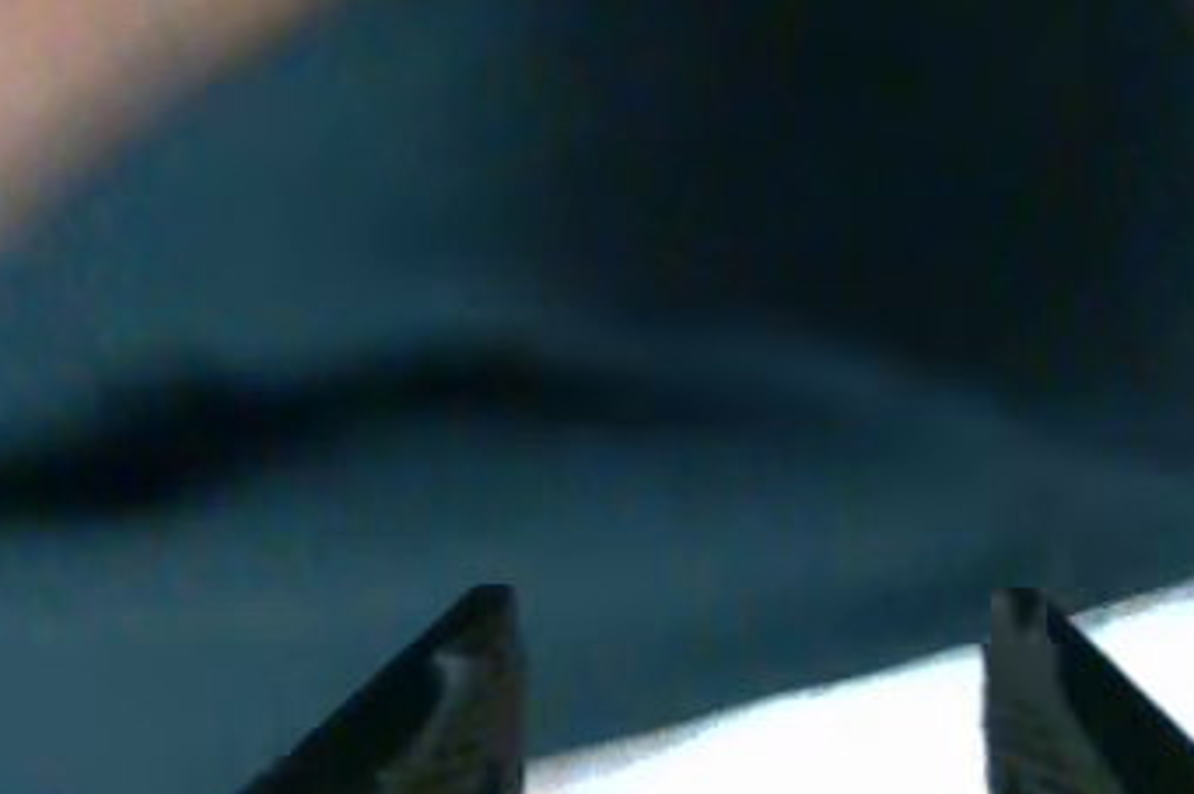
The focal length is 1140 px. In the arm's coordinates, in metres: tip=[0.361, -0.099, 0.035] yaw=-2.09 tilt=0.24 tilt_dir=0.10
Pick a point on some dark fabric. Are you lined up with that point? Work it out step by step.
Dark fabric: pixel (733, 281)
Where the gripper would land: (813, 451)
Offset right in the picture ≈ -0.010 m
Offset up in the picture ≈ 0.022 m
Picture right, in the arm's axes = (cos(yaw), sin(yaw)) = (cos(-2.09), sin(-2.09)) = (-0.496, -0.868)
Picture up, in the arm's axes = (-sin(yaw), cos(yaw)) = (0.868, -0.496)
Move = offset right · picture right + offset up · picture up = -0.010 · (-0.496, -0.868) + 0.022 · (0.868, -0.496) = (0.024, -0.002) m
New position = tip + move = (0.361, -0.099) + (0.024, -0.002) = (0.385, -0.101) m
Length of the move = √(0.024² + (-0.002)²) = 0.024 m
Lined up (within 0.02 m)? 0.024 ≥ 0.02, so no
